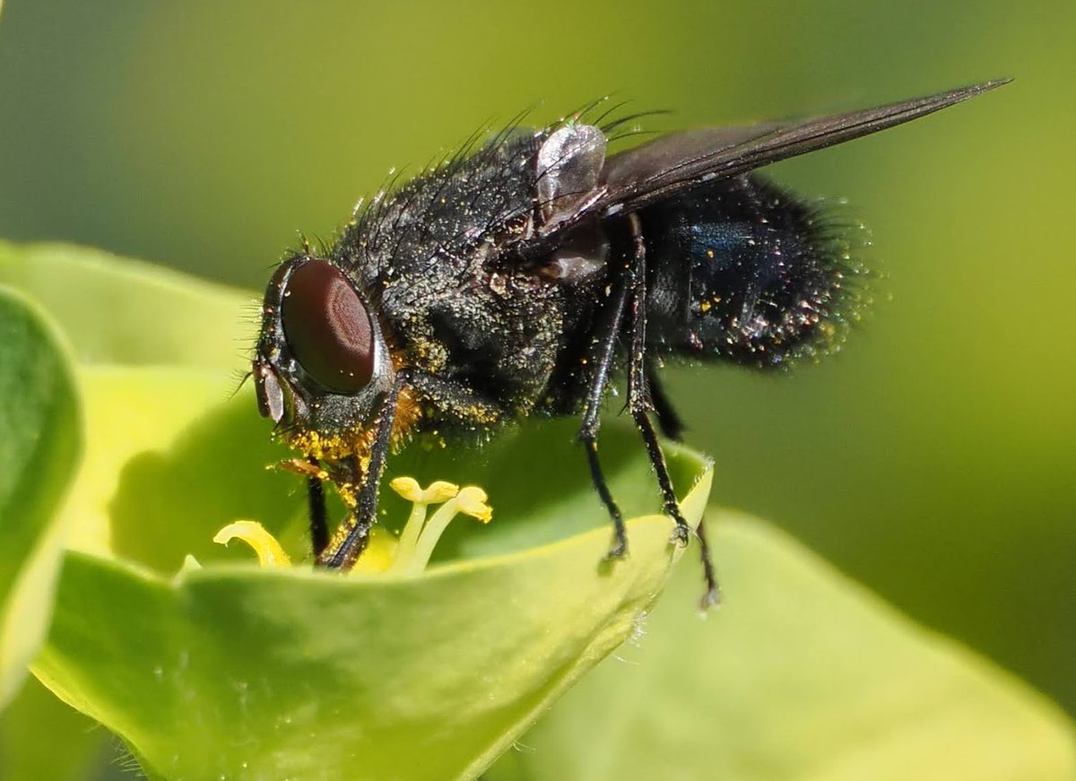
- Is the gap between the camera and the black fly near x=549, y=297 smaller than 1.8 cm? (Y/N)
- N.
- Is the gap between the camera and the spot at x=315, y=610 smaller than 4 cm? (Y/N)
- Y.
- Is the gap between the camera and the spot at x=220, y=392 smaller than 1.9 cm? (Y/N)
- N.
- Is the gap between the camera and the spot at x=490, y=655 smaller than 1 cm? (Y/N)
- N.
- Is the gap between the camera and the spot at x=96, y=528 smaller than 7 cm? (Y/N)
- Y.
